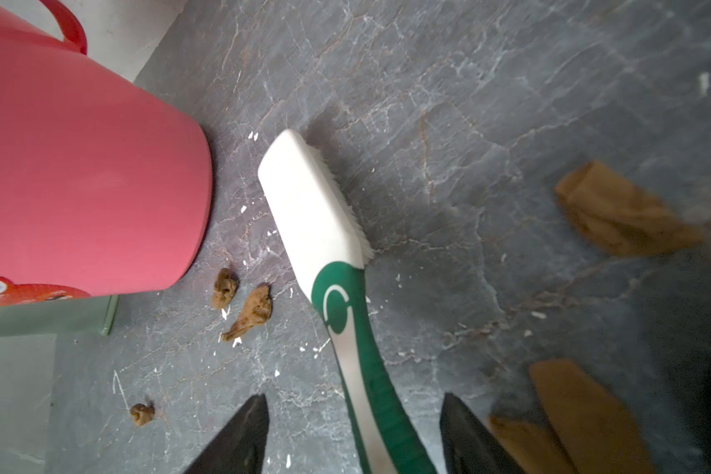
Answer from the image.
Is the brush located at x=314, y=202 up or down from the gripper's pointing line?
Up.

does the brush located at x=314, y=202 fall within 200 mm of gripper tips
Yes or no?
Yes.

